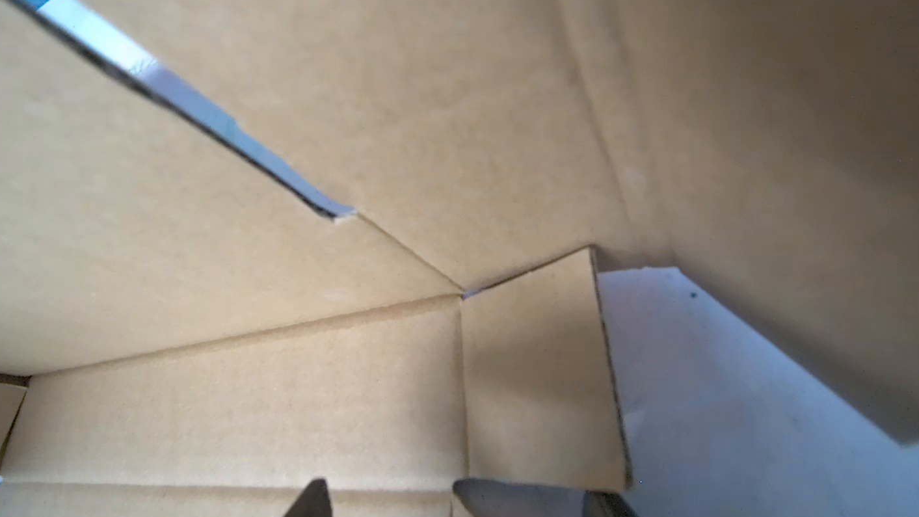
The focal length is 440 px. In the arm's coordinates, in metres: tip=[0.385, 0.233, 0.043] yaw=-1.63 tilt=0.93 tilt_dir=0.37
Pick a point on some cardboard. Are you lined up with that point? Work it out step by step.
Cardboard: pixel (545, 355)
Going straight down, the gripper lands at: (494, 484)
Gap right in the picture ≈ 0.020 m
Gap up in the picture ≈ 0.029 m
Picture right, in the arm's axes = (cos(yaw), sin(yaw)) = (cos(-1.63), sin(-1.63)) = (-0.059, -0.998)
Picture up, in the arm's axes = (-sin(yaw), cos(yaw)) = (0.998, -0.059)
Move = gap right · picture right + gap up · picture up = 0.020 · (-0.059, -0.998) + 0.029 · (0.998, -0.059) = (0.028, -0.022) m
Goal = tip + move = (0.385, 0.233) + (0.028, -0.022) = (0.413, 0.211) m
Distance to move = √(0.028² + (-0.022)²) = 0.036 m
Lined up (within 0.02 m)? 0.036 ≥ 0.02, so no
